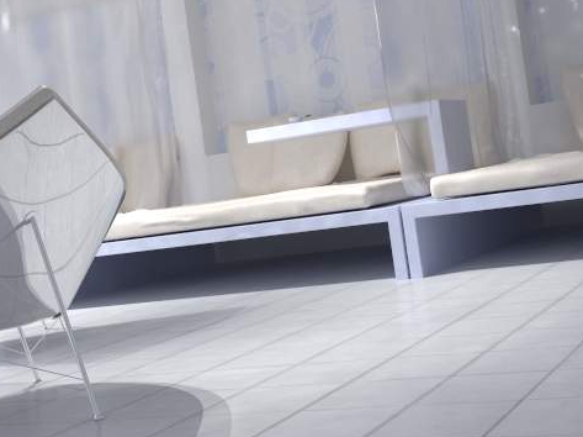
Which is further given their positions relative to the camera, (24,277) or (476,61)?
(476,61)

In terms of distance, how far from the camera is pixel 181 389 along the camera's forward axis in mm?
2727

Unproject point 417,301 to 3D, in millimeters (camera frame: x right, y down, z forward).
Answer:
(427, 281, 3705)

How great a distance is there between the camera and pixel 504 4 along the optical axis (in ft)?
20.3

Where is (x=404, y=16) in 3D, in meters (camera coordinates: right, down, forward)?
(0.50, -0.89, 4.74)

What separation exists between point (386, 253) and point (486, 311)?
8.88ft

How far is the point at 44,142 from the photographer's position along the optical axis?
8.29 ft

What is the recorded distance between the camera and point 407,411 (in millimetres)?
2100

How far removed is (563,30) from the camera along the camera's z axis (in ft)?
20.5

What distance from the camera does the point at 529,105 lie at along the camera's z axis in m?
6.19

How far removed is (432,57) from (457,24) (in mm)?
458

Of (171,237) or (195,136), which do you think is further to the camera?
(195,136)

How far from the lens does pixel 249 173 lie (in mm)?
6911

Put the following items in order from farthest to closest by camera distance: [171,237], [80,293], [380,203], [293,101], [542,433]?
[293,101] > [80,293] > [171,237] > [380,203] > [542,433]

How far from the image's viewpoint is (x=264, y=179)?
22.5 ft

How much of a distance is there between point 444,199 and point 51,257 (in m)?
2.15

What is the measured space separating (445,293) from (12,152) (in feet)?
5.96

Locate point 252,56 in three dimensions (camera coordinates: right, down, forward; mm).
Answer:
(-259, -1072, 7217)

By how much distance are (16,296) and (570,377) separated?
1319 mm

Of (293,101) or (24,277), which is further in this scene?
(293,101)

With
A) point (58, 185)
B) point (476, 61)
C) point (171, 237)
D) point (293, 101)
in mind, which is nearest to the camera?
point (58, 185)

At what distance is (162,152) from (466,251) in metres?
2.56

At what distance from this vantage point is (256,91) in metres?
7.23
